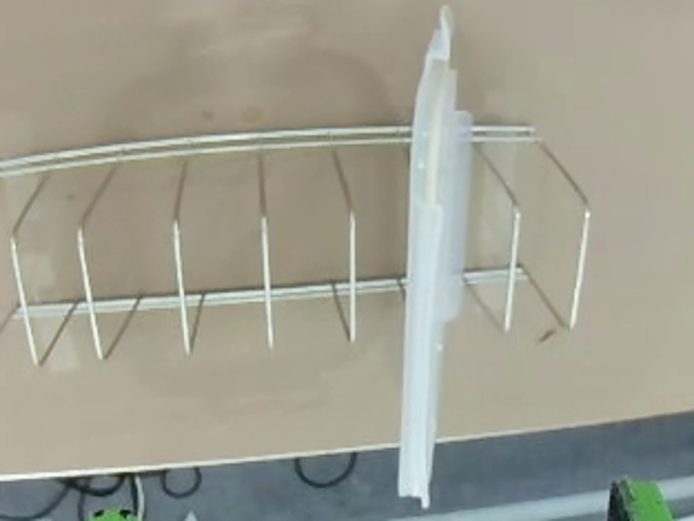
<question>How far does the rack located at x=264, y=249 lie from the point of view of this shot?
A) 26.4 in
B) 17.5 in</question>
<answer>B</answer>
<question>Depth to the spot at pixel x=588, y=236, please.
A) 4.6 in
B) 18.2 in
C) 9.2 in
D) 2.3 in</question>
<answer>B</answer>
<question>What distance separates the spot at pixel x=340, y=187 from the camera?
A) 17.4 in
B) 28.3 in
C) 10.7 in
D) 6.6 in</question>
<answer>A</answer>
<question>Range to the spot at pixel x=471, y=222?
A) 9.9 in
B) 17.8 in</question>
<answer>B</answer>
